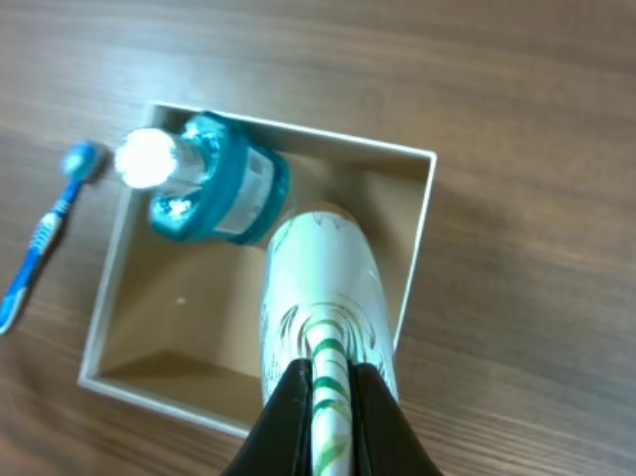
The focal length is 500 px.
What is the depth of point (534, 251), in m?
0.372
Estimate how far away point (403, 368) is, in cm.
37.7
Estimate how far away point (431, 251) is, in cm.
38.4
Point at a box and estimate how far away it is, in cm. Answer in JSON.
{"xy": [172, 342], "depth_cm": 40.5}
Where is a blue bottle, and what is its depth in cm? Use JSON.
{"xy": [216, 178], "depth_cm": 28.0}
